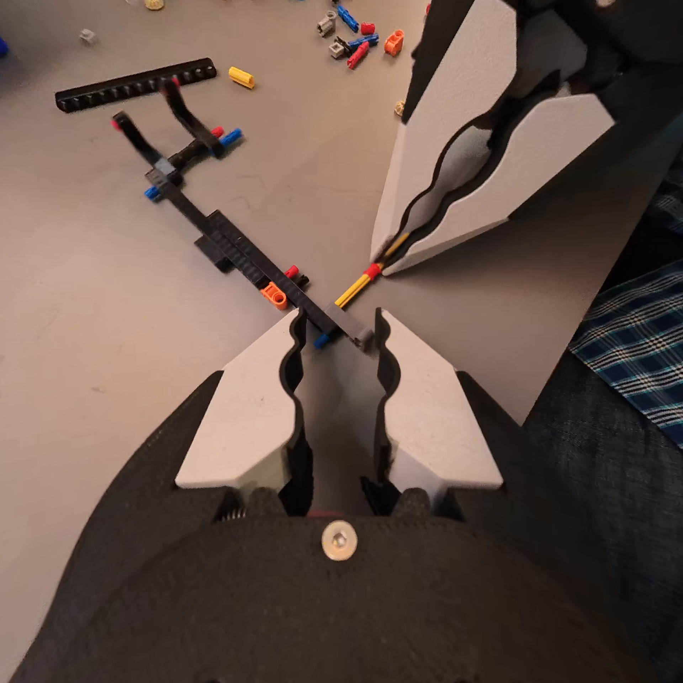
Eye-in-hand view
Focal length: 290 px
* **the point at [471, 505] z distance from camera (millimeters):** 58
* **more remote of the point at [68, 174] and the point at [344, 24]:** point at [344, 24]
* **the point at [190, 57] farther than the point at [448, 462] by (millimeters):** 139
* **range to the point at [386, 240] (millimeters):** 146
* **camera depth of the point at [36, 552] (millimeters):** 127
